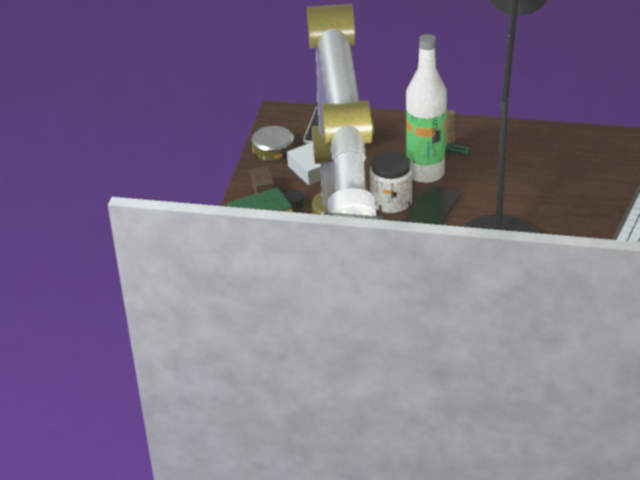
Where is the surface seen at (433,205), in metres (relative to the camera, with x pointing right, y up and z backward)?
(0.217, 0.066, -2.570)

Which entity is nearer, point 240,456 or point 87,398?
point 240,456

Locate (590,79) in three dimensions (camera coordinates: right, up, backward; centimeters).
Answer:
(94.0, 55.8, -468.0)

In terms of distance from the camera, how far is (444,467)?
7.211ft

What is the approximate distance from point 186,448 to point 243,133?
2320mm

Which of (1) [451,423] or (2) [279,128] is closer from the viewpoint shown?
(1) [451,423]

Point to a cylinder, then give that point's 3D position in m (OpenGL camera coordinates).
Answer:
[450, 126], at (0.262, 0.228, -2.703)

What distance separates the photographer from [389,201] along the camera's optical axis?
2545 mm

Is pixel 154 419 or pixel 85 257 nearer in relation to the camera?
pixel 154 419

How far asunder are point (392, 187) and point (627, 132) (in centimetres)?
55.6

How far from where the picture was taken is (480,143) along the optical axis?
2.741 metres

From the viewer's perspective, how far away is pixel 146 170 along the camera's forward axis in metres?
4.349

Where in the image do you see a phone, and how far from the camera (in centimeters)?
(433,206), 256.8 centimeters

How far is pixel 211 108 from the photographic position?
4.623m

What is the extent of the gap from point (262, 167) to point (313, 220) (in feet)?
2.347

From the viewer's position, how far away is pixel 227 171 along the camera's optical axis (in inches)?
170.42

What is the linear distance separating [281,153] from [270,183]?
132 millimetres

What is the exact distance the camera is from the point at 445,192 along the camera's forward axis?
2601 mm

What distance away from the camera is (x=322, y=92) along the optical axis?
235.4 centimetres
